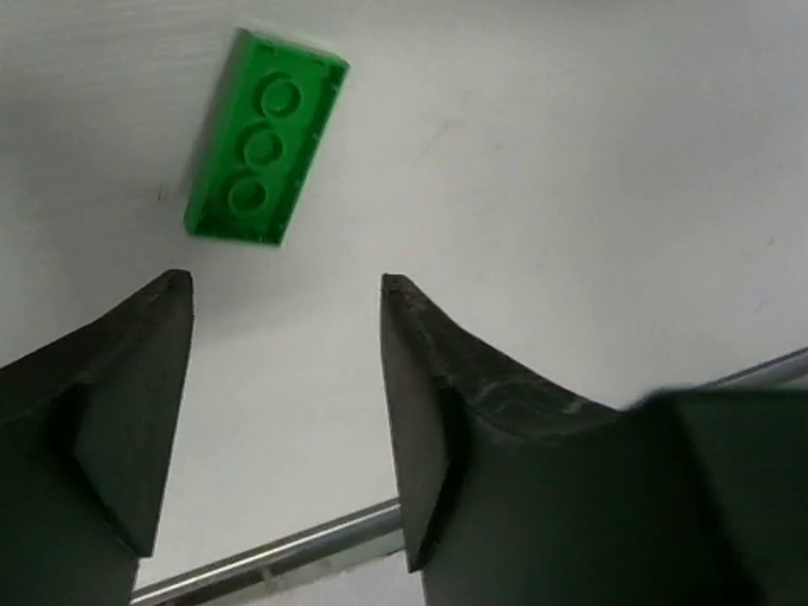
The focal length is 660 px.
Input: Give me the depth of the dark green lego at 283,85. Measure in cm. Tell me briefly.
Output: It's about 19.1 centimeters away.
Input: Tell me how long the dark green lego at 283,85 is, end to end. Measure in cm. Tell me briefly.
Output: around 6.3 centimeters
